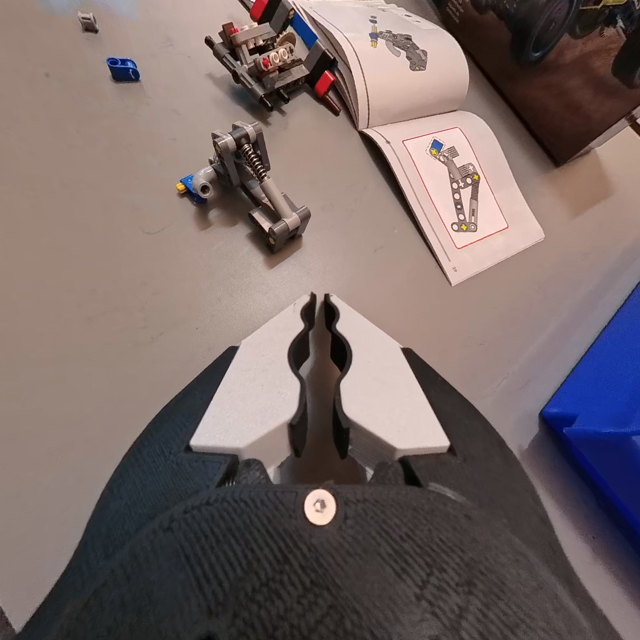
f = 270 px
Determine whether the open instruction booklet at <433, 138> is positioned farther from the camera than the blue bin at <602, 415>. yes
Determine whether the spring at <254, 162> is positioned farther from the camera than the blue connector at <123, 69>. no
Determine whether the spot at <316, 368> is positioned farther from the camera than the spot at <443, 160>. no
Determine whether the spot at <111, 431> is positioned farther from the camera than the spot at <584, 44>. no
